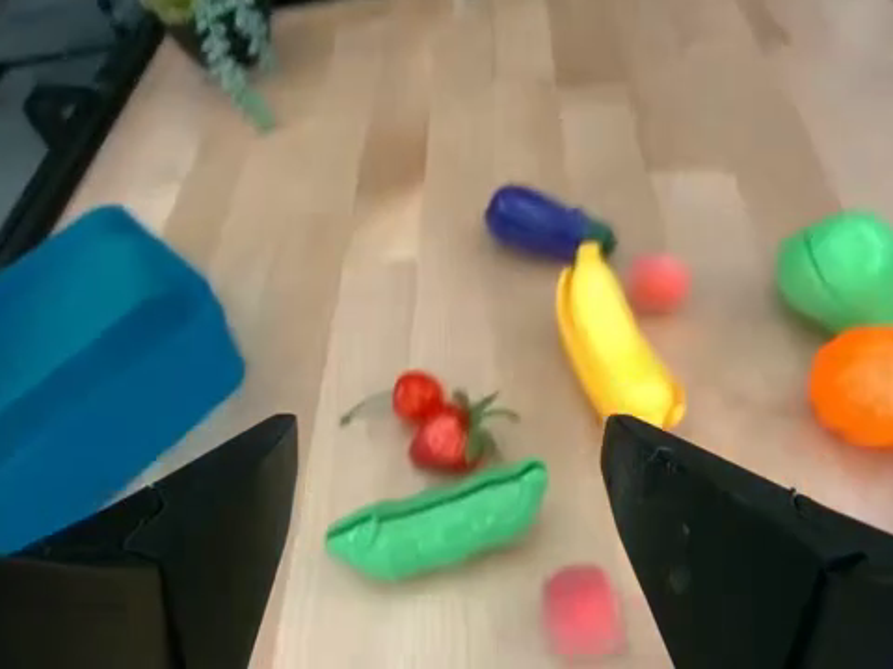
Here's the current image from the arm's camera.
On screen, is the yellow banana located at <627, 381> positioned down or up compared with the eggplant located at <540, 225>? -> Down.
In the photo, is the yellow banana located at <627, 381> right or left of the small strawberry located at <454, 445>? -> Right.
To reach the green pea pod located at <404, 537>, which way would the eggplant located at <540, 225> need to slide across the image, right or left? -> Left.
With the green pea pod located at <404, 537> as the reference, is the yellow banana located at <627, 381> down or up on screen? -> Up.
